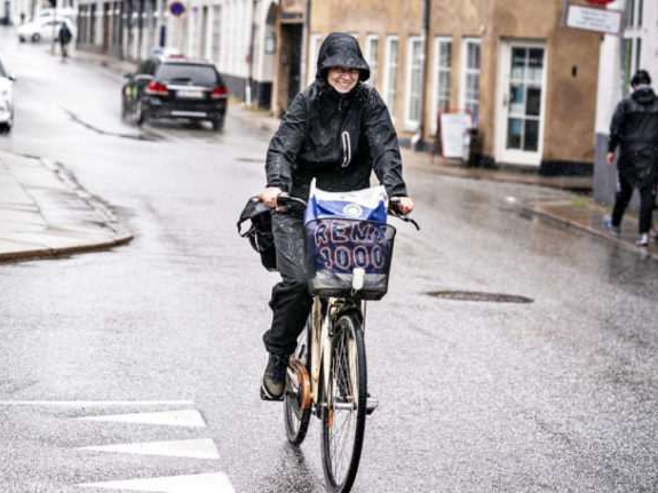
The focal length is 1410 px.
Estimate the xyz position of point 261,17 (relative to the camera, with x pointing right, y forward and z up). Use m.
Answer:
(-2.26, 47.09, 7.65)

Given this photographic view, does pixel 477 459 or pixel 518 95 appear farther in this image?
pixel 518 95

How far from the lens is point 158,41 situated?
68.8 meters

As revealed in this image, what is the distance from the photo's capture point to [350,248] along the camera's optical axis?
18.9ft

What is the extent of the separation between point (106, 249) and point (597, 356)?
578cm

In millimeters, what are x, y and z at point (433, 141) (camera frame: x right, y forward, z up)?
(2306, 31209, 2331)

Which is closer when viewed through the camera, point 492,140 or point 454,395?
point 454,395

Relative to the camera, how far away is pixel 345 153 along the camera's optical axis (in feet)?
21.0

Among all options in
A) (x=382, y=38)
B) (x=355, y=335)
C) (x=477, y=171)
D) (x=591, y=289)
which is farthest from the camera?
(x=382, y=38)

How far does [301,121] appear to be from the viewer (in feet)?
20.9

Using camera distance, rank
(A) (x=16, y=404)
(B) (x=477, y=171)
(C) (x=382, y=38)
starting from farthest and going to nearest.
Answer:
(C) (x=382, y=38) > (B) (x=477, y=171) > (A) (x=16, y=404)

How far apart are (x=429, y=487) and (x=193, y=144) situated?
23.4 metres

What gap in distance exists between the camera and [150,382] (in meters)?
7.82

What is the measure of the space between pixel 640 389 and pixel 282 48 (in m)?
36.8

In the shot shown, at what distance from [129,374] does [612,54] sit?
591 inches

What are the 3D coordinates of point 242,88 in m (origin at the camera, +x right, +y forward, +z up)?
(-3.08, 49.90, 5.59)

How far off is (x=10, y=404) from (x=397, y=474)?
214 centimetres

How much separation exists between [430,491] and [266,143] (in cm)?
2559

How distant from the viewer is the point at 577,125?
27.9 meters

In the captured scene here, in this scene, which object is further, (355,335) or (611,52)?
(611,52)

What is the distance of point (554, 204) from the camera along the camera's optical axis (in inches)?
837

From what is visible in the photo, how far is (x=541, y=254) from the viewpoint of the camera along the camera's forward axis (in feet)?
50.0

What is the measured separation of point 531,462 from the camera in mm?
6483
